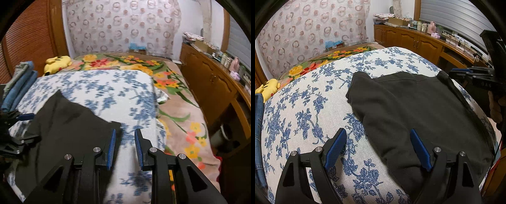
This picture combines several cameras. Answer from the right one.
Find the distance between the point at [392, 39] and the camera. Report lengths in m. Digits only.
1.350
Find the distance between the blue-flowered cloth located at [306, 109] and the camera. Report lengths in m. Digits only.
0.135
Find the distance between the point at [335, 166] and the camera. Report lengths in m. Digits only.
0.088
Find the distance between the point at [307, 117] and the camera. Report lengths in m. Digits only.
0.126
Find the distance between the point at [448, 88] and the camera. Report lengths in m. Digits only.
0.170
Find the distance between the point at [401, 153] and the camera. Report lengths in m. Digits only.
0.082
